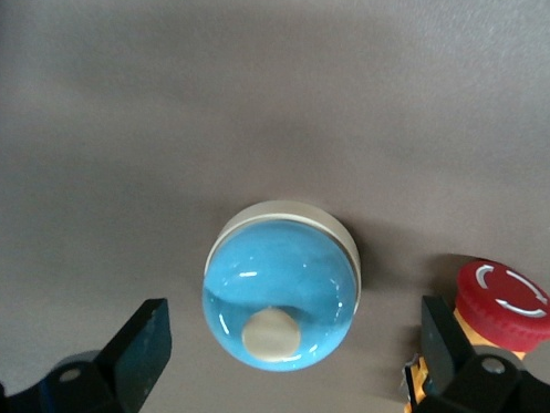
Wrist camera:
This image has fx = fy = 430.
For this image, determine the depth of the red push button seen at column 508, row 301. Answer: 6.1 inches
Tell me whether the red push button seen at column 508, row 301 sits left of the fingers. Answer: no
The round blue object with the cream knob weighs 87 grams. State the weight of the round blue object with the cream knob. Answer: The round blue object weighs 87 grams.
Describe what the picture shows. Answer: A round, glossy blue object with a cream base and knob sits on a plain grey-brown surface between two black gripper fingers, with a red button partly in view on the right.
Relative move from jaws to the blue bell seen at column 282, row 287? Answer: 0.1 inches to the left; 0.5 inches up; 0.6 inches back
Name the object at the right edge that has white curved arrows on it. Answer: A red push button
